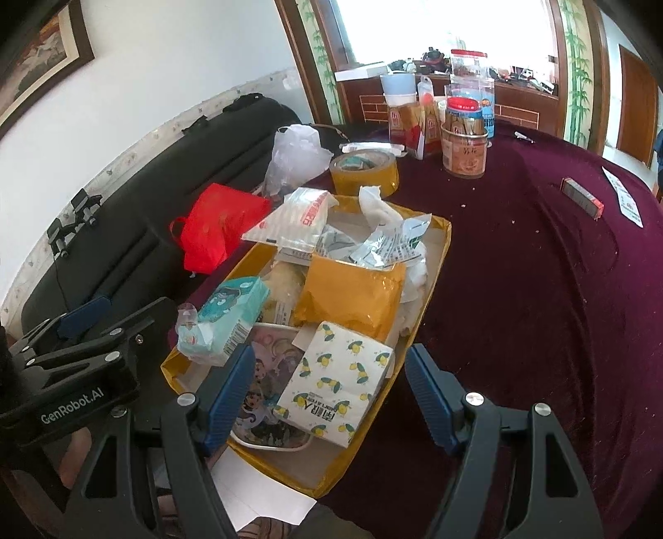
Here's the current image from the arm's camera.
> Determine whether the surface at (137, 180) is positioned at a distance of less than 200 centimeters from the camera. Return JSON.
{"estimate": true}
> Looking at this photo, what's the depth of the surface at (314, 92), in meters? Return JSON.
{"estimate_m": 1.338}
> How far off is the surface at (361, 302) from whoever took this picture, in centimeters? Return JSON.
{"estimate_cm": 18.4}
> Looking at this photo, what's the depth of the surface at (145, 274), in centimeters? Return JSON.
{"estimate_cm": 81.3}
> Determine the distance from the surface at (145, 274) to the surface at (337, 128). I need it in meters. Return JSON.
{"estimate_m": 1.236}
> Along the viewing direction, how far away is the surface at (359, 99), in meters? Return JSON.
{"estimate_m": 1.187}
